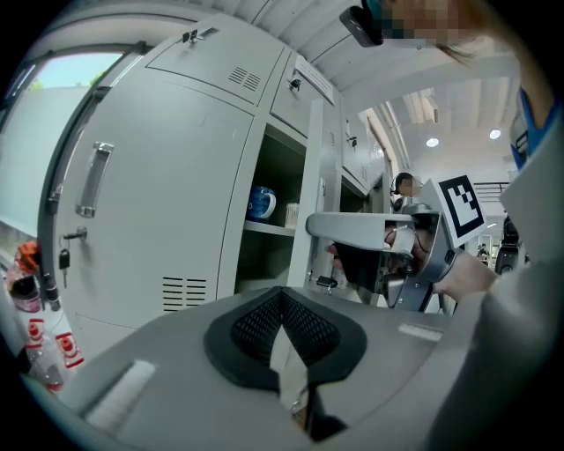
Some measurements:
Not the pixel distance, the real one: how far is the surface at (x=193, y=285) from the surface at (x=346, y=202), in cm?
69.9 centimetres.
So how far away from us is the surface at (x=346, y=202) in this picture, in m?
0.644 metres.
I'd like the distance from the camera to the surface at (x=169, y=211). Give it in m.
0.157 metres.
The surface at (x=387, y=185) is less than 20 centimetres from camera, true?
No.
